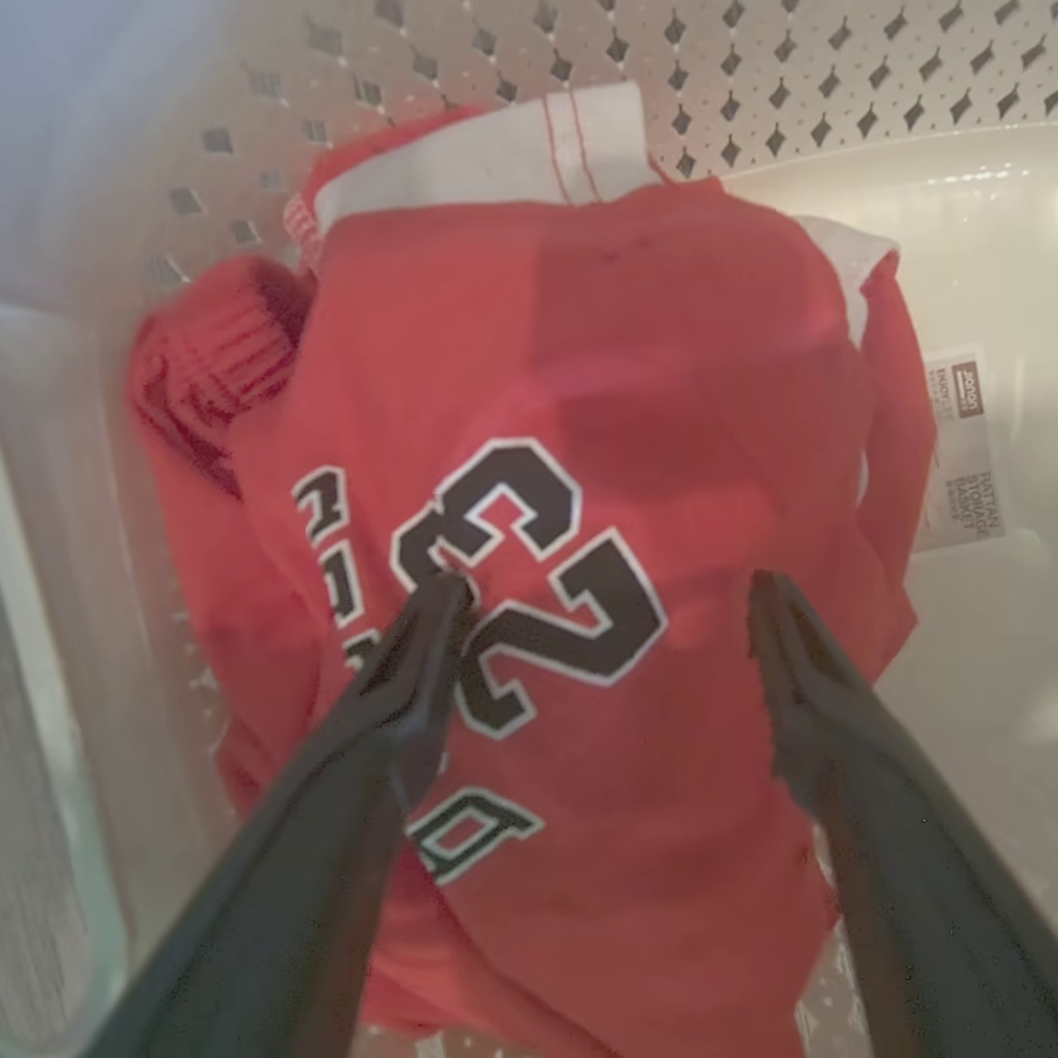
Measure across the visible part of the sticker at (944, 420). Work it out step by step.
Actual size ≈ 6.0 cm
Edges: (936, 354), (960, 544)
Apparent size = √((960 − 936)² + (544 − 354)²) = 192 px
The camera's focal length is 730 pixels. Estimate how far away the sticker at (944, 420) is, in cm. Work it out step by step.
Depth = focal length × actual size ÷ apparent size = 730 × 6.0 ÷ 192 = 22.8 cm
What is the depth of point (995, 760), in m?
0.228
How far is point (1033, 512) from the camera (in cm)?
22.5
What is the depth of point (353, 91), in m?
0.120
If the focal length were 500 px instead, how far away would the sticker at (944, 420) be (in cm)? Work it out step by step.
Depth = focal length × actual size ÷ apparent size = 500 × 6.0 ÷ 192 = 15.6 cm
